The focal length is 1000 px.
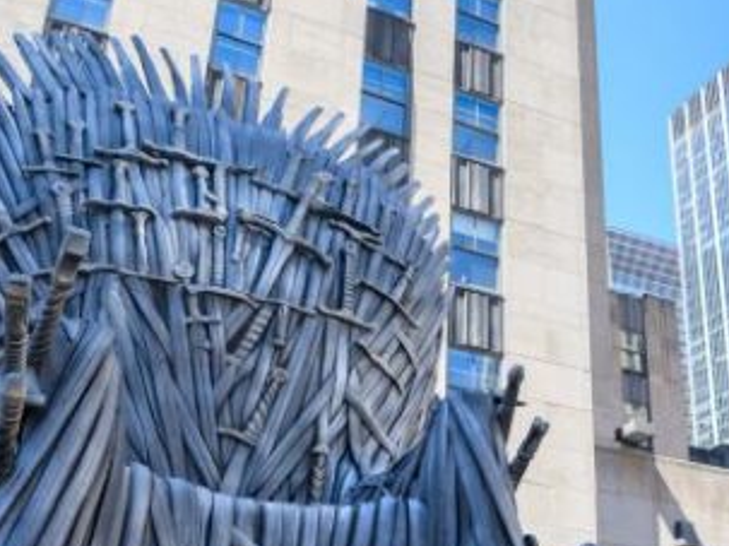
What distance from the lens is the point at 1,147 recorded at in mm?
12002

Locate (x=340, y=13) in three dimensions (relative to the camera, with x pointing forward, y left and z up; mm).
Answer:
(30288, 625, 7598)

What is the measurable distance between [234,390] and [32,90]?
4823mm

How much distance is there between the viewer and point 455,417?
9242 millimetres

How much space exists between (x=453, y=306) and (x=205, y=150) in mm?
15747

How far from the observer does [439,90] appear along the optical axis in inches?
1202

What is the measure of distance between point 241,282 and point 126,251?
1.25 metres

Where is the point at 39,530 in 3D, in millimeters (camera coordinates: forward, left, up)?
(7540, 2387, -1916)

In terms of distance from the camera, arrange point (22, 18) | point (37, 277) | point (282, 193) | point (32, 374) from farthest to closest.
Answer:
point (22, 18) > point (282, 193) > point (37, 277) > point (32, 374)

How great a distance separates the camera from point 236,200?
11.8 m

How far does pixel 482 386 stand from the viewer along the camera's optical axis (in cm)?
2622

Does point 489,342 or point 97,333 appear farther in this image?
point 489,342

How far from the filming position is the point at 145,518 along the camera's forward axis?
836cm

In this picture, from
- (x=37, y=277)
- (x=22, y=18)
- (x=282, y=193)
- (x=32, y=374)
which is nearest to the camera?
(x=32, y=374)

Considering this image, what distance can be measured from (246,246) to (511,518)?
15.2 feet

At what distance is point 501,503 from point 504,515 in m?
0.11

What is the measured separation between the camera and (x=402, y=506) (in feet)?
30.0

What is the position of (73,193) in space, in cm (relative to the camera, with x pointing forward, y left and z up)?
(1120, 309, 83)

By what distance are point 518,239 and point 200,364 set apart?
1962cm

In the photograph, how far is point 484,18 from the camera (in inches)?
1306

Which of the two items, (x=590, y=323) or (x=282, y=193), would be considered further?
(x=590, y=323)

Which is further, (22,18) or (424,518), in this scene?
(22,18)

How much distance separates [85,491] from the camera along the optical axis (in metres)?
7.85
